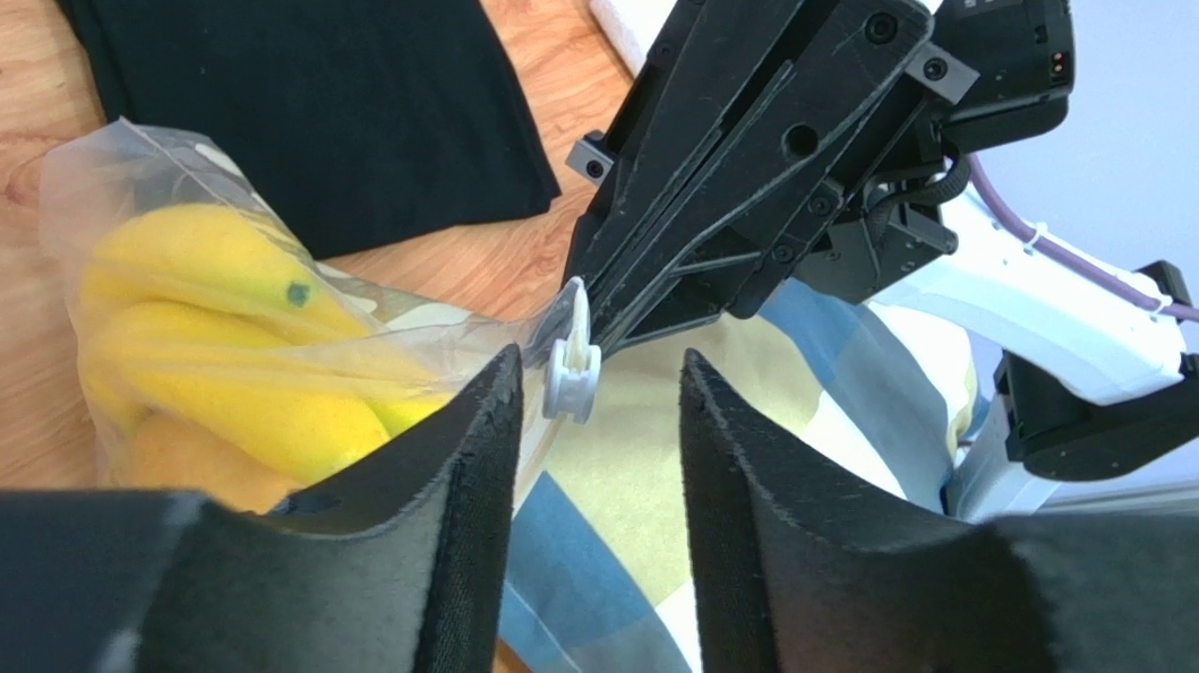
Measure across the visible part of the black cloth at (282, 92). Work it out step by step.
Real size ≈ 30.0 cm
Edges: (89, 61), (536, 133)
Size in the image = sqrt((536 - 89)^2 + (133 - 61)^2) = 453 px
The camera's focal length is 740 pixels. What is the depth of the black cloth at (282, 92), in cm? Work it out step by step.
Distance from the camera = focal length * real size / size in the image = 740 * 30.0 / 453 = 49.0 cm
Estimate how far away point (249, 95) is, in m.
0.430
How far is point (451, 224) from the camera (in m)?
0.510
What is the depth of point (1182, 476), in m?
0.840
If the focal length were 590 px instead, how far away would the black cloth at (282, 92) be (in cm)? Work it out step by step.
Distance from the camera = focal length * real size / size in the image = 590 * 30.0 / 453 = 39.1 cm
